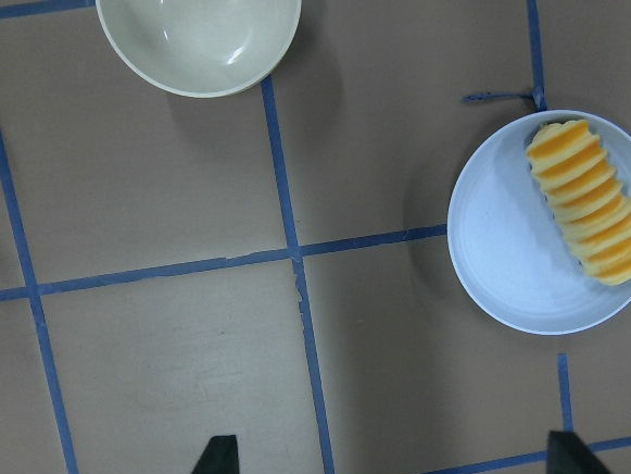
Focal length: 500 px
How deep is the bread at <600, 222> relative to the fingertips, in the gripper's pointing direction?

11.0 in

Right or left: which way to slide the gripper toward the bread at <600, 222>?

right

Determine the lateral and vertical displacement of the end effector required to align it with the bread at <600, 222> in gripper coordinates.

right: 8.0 in; up: 2.5 in

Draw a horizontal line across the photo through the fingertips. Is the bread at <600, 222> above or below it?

above

